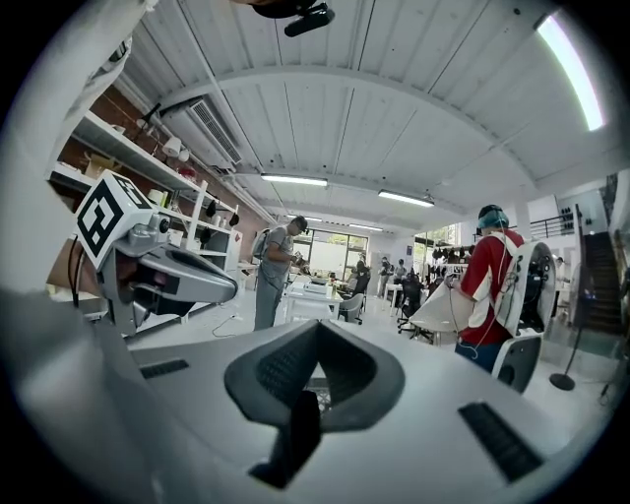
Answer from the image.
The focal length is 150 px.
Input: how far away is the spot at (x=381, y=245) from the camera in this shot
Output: approx. 444 cm
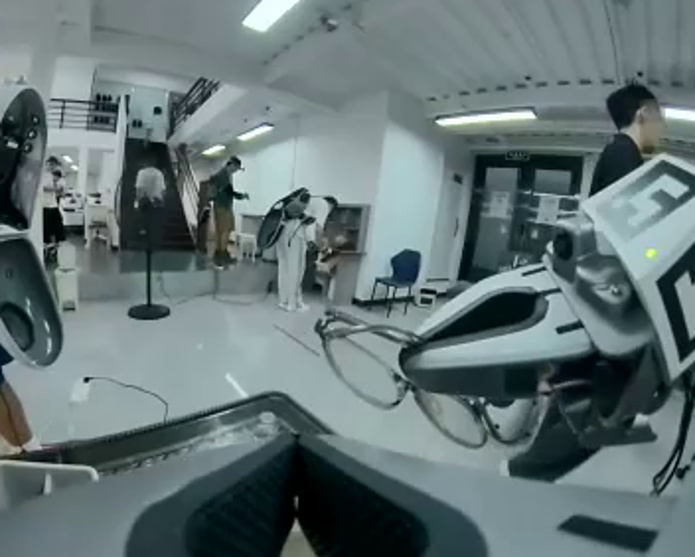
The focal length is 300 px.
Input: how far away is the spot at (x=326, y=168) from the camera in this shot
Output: approx. 423 cm
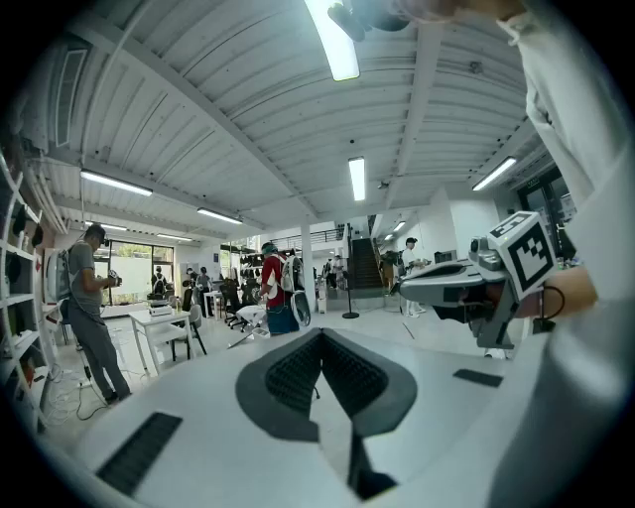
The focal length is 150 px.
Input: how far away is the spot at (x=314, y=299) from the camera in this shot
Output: approx. 424 cm
